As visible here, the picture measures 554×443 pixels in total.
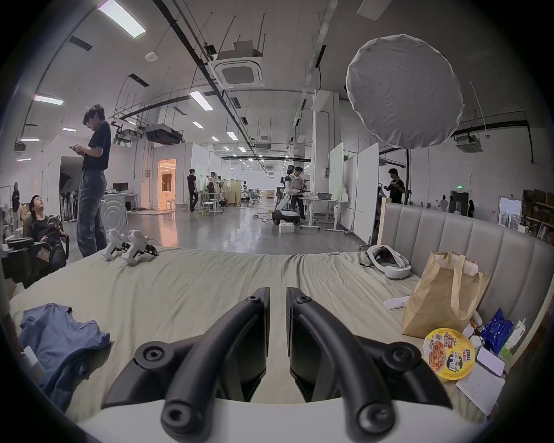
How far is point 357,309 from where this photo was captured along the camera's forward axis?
18.75 inches

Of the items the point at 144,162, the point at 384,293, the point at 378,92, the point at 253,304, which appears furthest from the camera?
the point at 144,162

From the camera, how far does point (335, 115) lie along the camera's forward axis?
5.347 metres

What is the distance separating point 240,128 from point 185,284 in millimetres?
7452

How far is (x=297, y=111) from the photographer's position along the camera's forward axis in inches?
228.61

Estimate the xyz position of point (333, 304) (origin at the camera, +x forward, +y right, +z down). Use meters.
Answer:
(0.516, 0.200, 0.294)

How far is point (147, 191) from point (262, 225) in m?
5.891

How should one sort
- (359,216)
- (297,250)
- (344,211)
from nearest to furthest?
(297,250), (359,216), (344,211)

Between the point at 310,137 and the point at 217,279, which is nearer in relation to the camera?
the point at 217,279

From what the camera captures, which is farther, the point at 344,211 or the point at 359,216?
the point at 344,211

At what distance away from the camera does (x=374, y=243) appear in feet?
8.505

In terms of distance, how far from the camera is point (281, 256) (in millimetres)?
959

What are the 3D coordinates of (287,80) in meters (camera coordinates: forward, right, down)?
(4.295, 0.349, -4.847)

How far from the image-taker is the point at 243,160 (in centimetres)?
694.8

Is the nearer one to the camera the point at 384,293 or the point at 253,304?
the point at 253,304

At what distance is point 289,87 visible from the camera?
188.54 inches

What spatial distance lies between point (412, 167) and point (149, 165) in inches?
462.09

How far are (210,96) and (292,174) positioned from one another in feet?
12.186

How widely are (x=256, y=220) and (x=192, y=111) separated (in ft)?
18.535

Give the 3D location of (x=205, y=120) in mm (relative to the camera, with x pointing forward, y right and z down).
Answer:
(6087, -3213, -4551)

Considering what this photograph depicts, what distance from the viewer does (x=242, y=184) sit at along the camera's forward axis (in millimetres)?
6929

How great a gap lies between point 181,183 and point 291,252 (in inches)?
243.84

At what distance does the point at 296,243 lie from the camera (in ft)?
9.528
